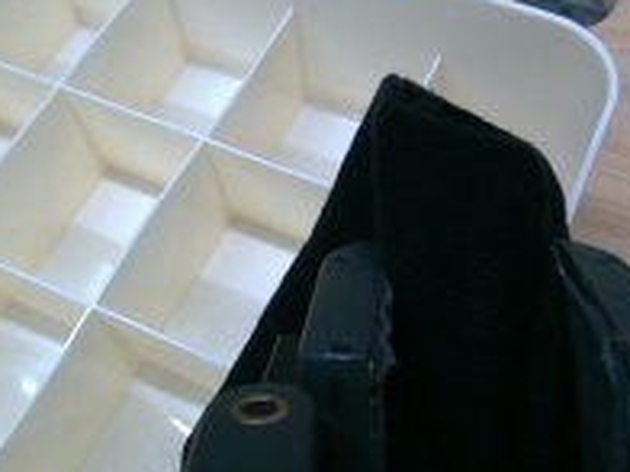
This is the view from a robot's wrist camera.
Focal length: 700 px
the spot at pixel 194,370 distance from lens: 0.22 m.
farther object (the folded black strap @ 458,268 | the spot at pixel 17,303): The spot at pixel 17,303.
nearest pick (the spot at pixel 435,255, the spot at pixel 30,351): The spot at pixel 435,255.
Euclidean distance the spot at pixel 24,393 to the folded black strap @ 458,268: 0.20 m.
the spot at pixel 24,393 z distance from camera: 0.25 m.
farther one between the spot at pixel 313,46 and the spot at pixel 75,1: The spot at pixel 75,1.
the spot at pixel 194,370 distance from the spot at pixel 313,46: 0.13 m.
